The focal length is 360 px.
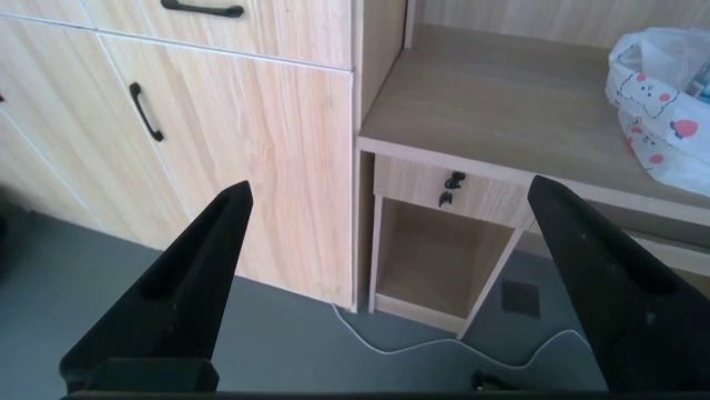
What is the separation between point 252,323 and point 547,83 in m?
0.910

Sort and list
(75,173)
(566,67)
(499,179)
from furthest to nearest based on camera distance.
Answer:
1. (75,173)
2. (566,67)
3. (499,179)

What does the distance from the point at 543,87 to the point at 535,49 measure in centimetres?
13.5

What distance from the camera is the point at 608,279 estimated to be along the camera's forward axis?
90 mm

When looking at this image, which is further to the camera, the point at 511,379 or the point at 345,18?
the point at 511,379

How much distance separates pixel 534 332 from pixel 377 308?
434mm

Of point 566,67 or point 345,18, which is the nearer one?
point 345,18

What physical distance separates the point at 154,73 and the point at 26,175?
27.59 inches

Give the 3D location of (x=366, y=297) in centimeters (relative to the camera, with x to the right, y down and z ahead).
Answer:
(3.2, 25.7, 103.6)

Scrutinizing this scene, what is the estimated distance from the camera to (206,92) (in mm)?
567

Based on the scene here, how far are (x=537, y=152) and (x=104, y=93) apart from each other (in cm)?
73.6

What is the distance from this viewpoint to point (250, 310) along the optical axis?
1028 millimetres

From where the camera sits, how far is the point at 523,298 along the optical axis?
1046 mm

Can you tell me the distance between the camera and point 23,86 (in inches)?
27.15

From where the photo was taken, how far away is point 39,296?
3.449 feet

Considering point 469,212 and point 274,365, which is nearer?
point 469,212

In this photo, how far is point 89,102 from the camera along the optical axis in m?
0.665

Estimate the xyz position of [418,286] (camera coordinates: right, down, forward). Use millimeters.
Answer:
(170, 211, 972)

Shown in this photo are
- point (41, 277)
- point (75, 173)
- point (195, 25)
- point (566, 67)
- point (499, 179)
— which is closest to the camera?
point (195, 25)

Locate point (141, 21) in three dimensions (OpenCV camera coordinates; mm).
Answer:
(-305, -265, 509)

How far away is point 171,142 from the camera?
0.680m

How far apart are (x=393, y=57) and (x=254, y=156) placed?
31.3 cm

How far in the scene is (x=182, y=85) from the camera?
0.570m
